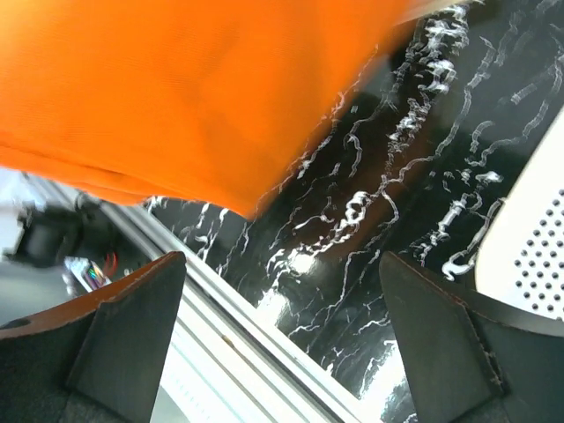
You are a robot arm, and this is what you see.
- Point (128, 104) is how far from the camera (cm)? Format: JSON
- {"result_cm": 18.0}
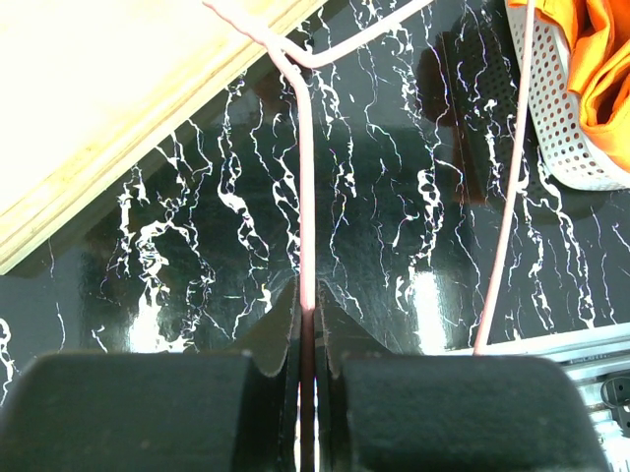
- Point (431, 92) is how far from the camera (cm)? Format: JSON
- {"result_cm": 46.0}
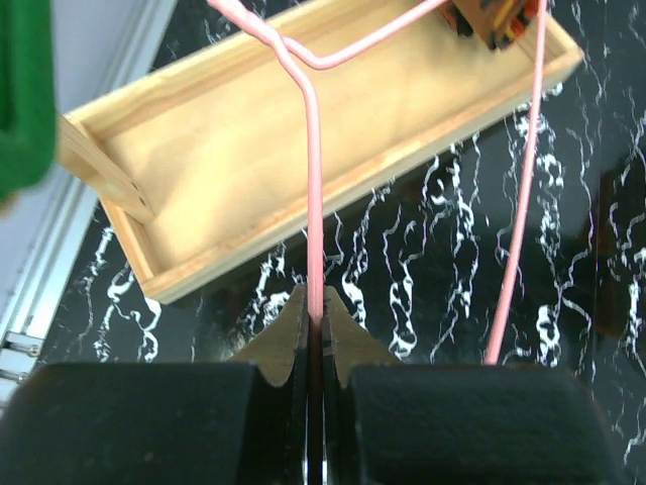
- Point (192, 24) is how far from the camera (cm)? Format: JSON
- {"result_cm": 53.5}
